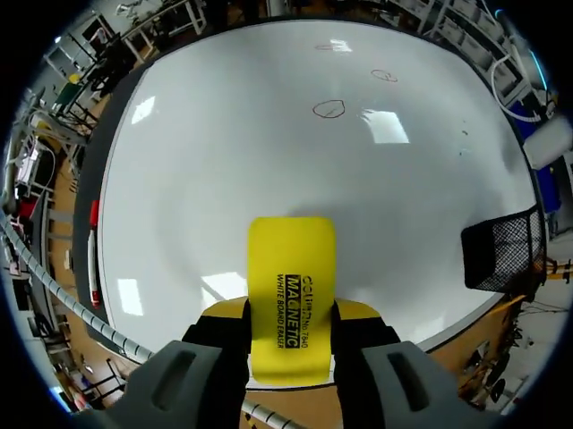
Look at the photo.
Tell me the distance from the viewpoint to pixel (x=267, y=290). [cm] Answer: 9.0
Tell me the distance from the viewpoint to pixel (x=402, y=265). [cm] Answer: 14.6
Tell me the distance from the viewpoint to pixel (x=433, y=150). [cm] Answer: 16.3
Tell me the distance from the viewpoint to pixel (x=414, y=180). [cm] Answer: 15.8
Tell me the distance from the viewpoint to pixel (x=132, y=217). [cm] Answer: 16.8
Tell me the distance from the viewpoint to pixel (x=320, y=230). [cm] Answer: 9.9
